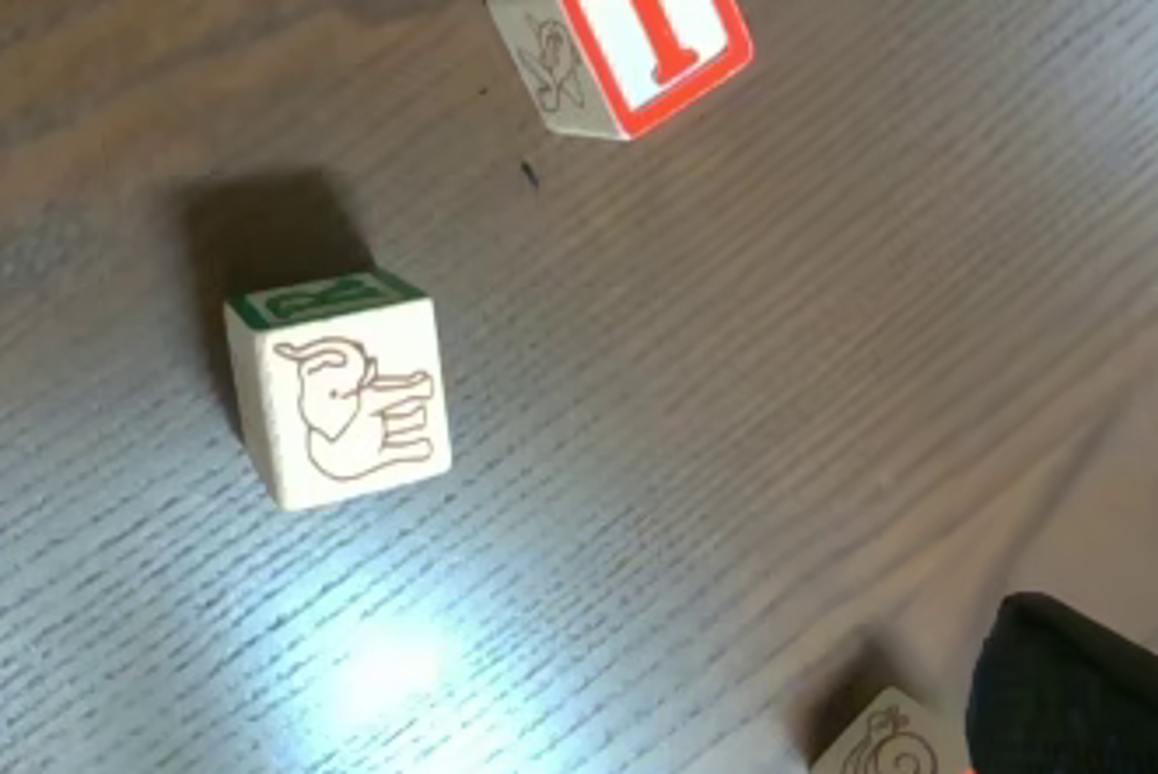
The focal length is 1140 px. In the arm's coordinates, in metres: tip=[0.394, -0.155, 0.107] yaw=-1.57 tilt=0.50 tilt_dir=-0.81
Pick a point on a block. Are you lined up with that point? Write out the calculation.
Block: pixel (337, 351)
Where the gripper would land: (195, 361)
Error right in the image ≈ 0.017 m
Error up in the image ≈ 0.006 m
Image right, in the arm's axes = (cos(yaw), sin(yaw)) = (cos(-1.57), sin(-1.57)) = (0.001, -1.000)
Image up, in the arm's axes = (-sin(yaw), cos(yaw)) = (1.000, 0.001)
Move = error right * image right + error up * image up = 0.017 * (0.001, -1.000) + 0.006 * (1.000, 0.001) = (0.006, -0.017) m
New position = tip + move = (0.394, -0.155) + (0.006, -0.017) = (0.400, -0.172) m
Length of the move = sqrt(0.006^2 + (-0.017)^2) = 0.018 m
Lined up (within 0.02 m)? 0.018 < 0.02, so yes
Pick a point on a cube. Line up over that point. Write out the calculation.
Cube: pixel (617, 15)
Where the gripper would land: (195, 361)
Error right in the image ≈ 0.064 m
Error up in the image ≈ 0.060 m
Image right, in the arm's axes = (cos(yaw), sin(yaw)) = (cos(-1.57), sin(-1.57)) = (0.001, -1.000)
Image up, in the arm's axes = (-sin(yaw), cos(yaw)) = (1.000, 0.001)
Move = error right * image right + error up * image up = 0.064 * (0.001, -1.000) + 0.060 * (1.000, 0.001) = (0.060, -0.064) m
New position = tip + move = (0.394, -0.155) + (0.060, -0.064) = (0.454, -0.219) m
Length of the move = sqrt(0.060^2 + (-0.064)^2) = 0.088 m
Already lined up (within 0.02 m)? 0.088 >= 0.02, so no
